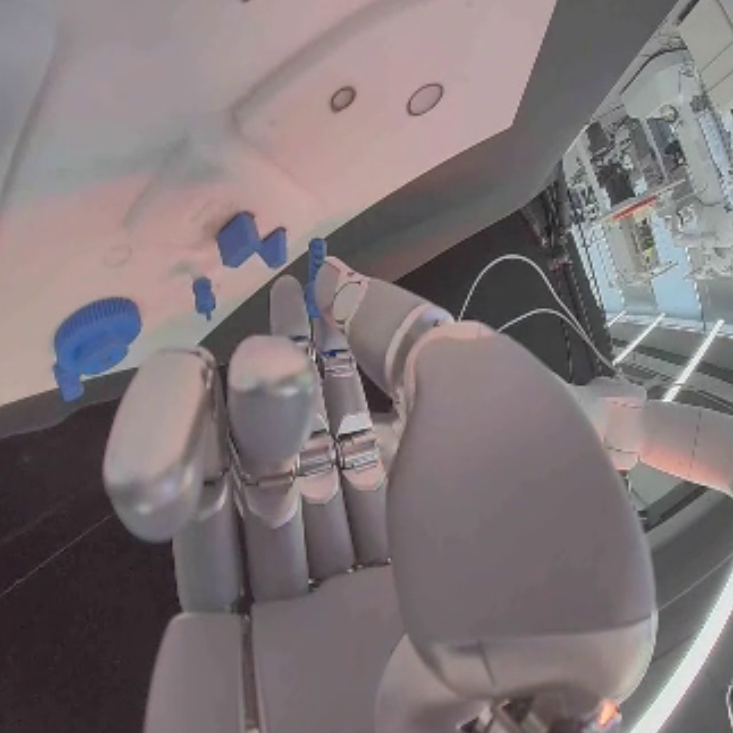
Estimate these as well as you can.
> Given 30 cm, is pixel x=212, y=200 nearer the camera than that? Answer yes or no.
yes
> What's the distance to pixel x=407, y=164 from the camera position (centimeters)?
21.4 cm
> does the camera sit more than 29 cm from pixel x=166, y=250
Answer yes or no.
no
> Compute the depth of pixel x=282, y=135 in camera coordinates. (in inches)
5.0 in
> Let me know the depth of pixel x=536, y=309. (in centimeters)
61.5 cm
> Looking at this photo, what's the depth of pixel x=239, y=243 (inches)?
6.1 in
